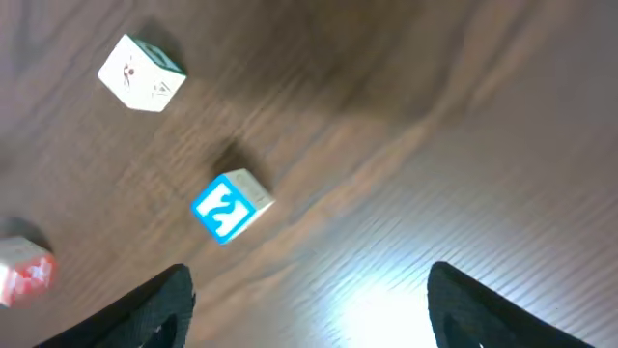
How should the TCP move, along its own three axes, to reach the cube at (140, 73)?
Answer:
left by 9.5 centimetres, up by 4.9 centimetres and forward by 11.2 centimetres
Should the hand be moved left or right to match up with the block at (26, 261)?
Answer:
left
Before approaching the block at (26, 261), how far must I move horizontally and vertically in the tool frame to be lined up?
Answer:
left by 20.4 centimetres and down by 8.1 centimetres
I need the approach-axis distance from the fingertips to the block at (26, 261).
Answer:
10.5 centimetres
